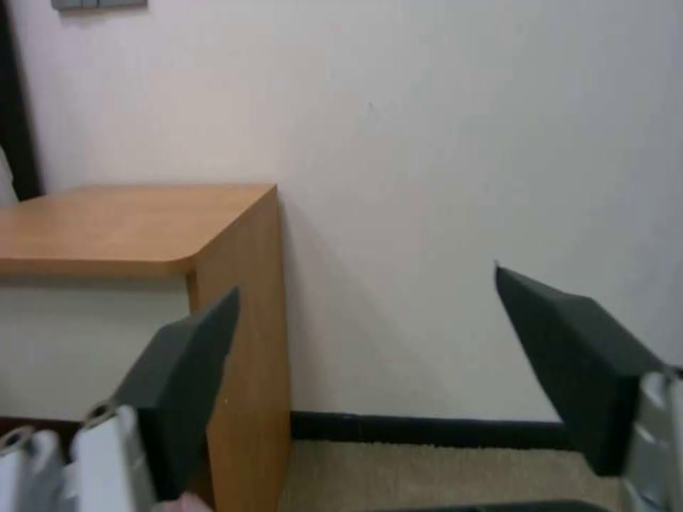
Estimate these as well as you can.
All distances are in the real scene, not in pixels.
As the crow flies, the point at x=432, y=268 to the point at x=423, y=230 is 6.0 cm.
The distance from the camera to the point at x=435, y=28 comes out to 57.8 cm.
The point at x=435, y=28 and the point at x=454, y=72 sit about 6.2 cm from each other.
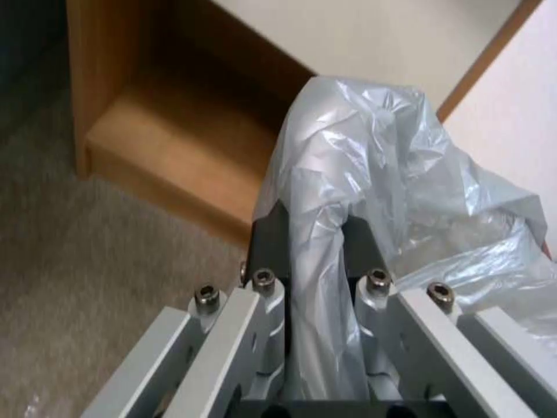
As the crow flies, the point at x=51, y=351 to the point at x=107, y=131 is 22.0 cm.
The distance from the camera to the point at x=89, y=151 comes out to 39.8 cm.
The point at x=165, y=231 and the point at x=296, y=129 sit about 36.6 cm from each other.
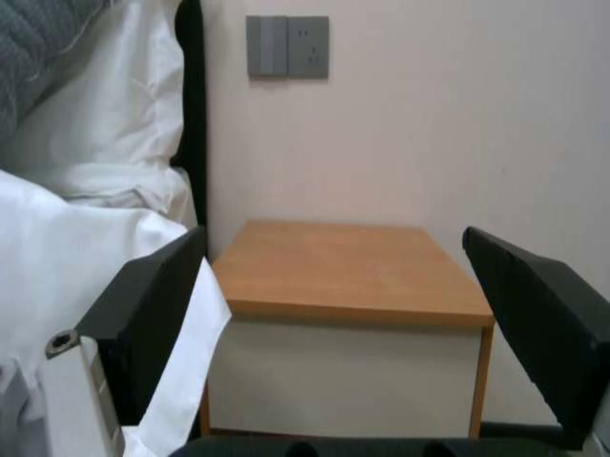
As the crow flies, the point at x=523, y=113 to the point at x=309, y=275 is 54.9 cm.
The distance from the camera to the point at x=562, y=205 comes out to 67.4 cm.
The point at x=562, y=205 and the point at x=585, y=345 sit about 78.8 cm from each other.
